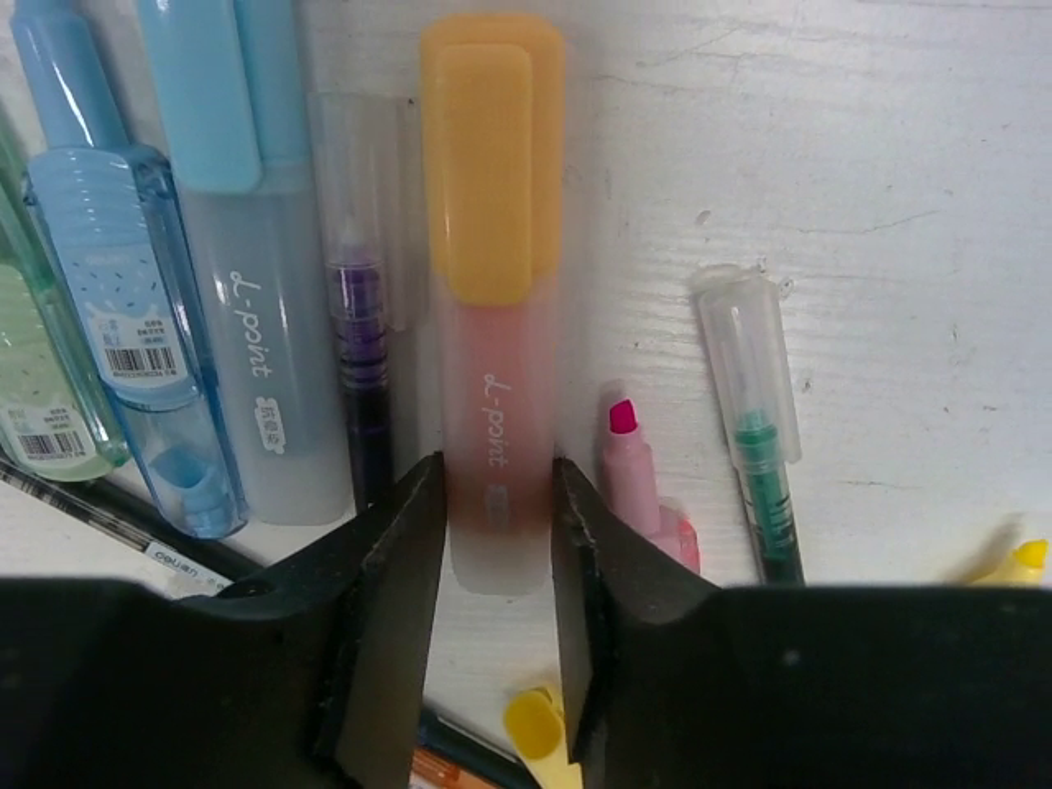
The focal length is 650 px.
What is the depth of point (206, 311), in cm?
12.3
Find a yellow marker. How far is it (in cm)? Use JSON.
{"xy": [1021, 567], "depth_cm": 14.7}
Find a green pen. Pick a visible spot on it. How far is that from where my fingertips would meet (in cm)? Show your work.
Where the fingertips would meet: at (499, 476), depth: about 14.9 cm
Green pen: at (735, 299), depth: about 12.8 cm
Forward = object depth - fingertip depth = 12.8 - 14.9 = -2.1 cm
Right of the fingertips: about 4.8 cm
Down from the fingertips: about -3.7 cm
Distance = sqrt(forward^2 + right^2 + down^2) = sqrt((-2.1)^2 + 4.8^2 + (-3.7)^2) = 6.4 cm
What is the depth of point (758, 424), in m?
0.14
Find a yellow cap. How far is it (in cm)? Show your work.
Position in the image: (490, 66)
Edge pixels: (424, 159), (561, 159)
Size in pixels = 561 - 424 = 137 px
True size: about 2.2 cm
Distance = focal length * true size / size in pixels = 650 * 2.2 / 137 = 10.4 cm
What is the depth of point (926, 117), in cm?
11.2
